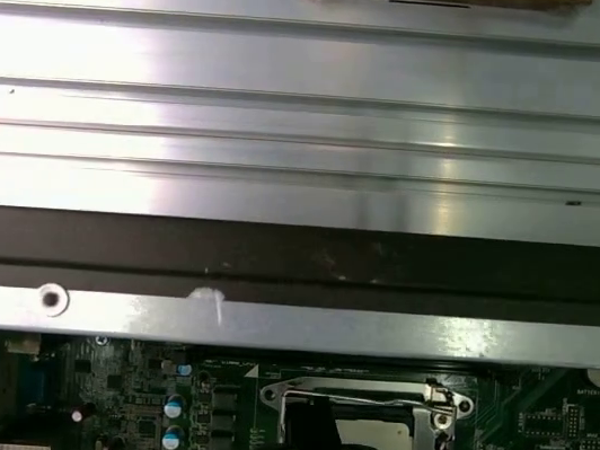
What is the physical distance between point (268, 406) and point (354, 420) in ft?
0.134

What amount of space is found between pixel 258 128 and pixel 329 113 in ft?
0.130

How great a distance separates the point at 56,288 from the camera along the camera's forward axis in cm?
6.4

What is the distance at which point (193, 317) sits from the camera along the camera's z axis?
6.5 cm

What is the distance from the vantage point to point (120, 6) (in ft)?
0.789

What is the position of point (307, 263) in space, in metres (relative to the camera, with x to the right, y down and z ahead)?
(0.001, 0.006, 0.065)

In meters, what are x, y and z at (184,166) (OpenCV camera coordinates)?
(-0.063, -0.032, 0.245)

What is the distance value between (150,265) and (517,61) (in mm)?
255

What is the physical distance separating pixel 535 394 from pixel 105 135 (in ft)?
0.848

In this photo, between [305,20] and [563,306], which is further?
[305,20]

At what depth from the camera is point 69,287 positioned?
6.4cm

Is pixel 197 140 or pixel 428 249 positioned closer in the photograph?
pixel 428 249

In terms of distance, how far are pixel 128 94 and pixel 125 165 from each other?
0.126 feet

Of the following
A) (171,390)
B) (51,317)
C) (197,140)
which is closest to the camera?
(51,317)

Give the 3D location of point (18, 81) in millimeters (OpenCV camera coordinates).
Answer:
(-153, -78, 239)

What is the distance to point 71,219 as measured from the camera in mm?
64

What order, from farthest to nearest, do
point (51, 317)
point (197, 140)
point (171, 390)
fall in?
1. point (197, 140)
2. point (171, 390)
3. point (51, 317)

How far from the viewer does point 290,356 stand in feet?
0.689

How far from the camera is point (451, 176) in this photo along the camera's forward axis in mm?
252

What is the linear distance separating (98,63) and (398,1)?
16.6 centimetres

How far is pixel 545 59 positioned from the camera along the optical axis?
0.835 feet

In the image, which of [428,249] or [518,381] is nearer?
[428,249]

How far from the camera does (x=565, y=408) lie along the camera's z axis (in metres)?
0.217
